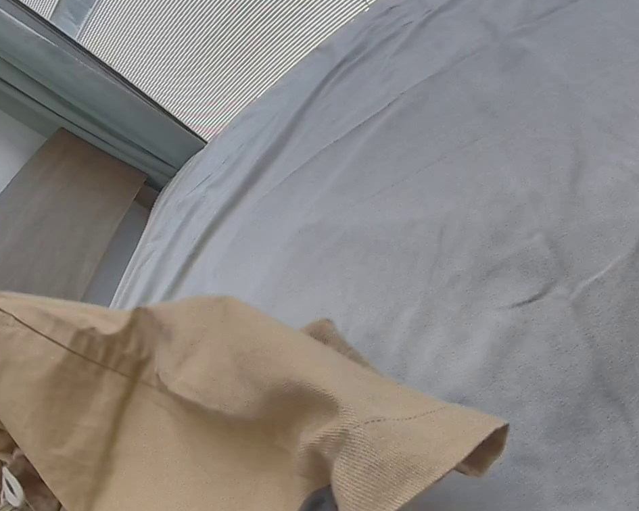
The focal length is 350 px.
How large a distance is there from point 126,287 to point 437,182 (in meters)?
0.931

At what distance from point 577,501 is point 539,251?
131 mm

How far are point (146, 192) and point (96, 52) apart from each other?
554 mm

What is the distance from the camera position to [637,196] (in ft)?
0.483

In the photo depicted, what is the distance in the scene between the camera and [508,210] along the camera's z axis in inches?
8.14

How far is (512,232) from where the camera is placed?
196mm

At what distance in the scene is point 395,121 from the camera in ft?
1.206

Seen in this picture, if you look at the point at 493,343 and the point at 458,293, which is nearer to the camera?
the point at 493,343

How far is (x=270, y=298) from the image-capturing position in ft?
1.152

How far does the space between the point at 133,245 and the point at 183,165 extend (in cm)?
34.7

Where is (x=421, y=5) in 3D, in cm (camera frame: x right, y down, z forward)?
(17.6, -46.4, 56.2)

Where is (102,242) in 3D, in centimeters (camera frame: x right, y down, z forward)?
(-71.5, -6.0, 106.5)

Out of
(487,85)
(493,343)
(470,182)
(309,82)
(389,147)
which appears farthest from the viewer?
(309,82)

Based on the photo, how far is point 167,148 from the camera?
1.224 metres

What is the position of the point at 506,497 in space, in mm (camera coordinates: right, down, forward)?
(85, 108, 121)

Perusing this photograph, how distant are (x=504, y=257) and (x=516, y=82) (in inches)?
7.18

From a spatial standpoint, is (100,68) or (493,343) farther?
(100,68)

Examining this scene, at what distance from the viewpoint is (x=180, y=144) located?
1.228m

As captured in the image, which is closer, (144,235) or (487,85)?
(487,85)

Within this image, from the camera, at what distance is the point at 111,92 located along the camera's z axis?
3.470ft

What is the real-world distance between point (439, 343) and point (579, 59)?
264 millimetres

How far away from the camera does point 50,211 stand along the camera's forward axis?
983 mm

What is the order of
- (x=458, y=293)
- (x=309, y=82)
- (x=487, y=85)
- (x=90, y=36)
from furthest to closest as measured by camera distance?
(x=90, y=36) → (x=309, y=82) → (x=487, y=85) → (x=458, y=293)
